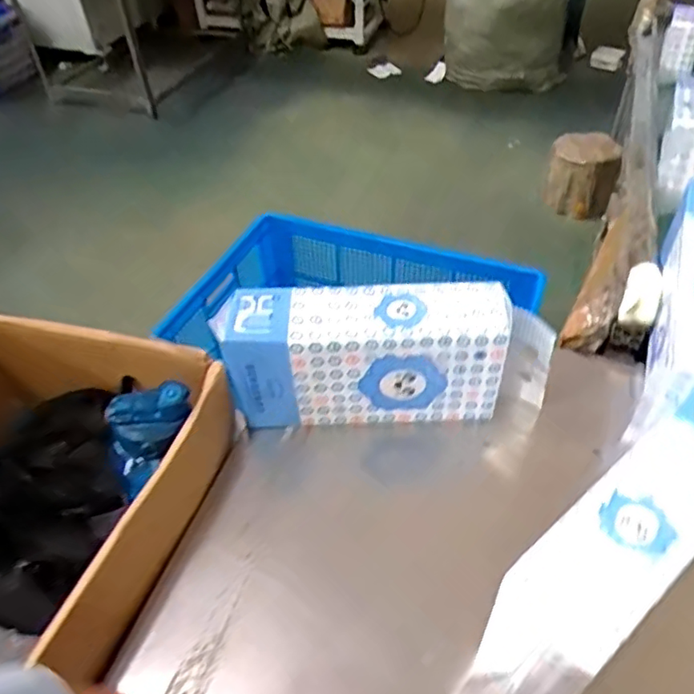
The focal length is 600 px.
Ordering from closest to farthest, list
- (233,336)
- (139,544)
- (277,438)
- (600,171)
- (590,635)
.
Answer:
(590,635) → (139,544) → (233,336) → (277,438) → (600,171)

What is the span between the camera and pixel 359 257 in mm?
1710

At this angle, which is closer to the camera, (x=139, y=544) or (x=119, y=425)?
(x=139, y=544)

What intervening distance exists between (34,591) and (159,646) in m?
0.264

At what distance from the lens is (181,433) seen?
64.5 cm

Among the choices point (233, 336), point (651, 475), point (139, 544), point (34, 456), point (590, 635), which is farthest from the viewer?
point (34, 456)

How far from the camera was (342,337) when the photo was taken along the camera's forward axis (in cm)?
64.4

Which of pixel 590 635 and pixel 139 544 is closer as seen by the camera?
pixel 590 635

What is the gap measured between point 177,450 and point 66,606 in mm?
175

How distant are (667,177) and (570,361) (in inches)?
16.77

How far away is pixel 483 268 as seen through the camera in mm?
1524

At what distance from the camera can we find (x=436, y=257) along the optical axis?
62.96 inches

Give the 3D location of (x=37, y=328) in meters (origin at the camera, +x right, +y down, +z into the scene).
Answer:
(-0.414, -0.024, 0.812)

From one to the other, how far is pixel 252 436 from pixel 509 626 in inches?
15.78

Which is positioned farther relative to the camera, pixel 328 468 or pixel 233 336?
pixel 328 468

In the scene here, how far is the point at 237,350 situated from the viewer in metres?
0.663

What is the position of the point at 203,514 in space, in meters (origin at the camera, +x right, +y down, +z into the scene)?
(-0.162, 0.189, 0.676)

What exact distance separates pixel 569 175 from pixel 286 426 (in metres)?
2.054

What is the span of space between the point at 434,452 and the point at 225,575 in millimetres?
292

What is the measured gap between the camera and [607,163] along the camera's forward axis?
2.348 m

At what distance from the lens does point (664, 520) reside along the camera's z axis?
480 mm

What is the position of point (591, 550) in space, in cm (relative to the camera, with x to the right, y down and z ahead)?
(19.4, 16.2, 46.9)

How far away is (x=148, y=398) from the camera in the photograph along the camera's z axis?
2.262 ft
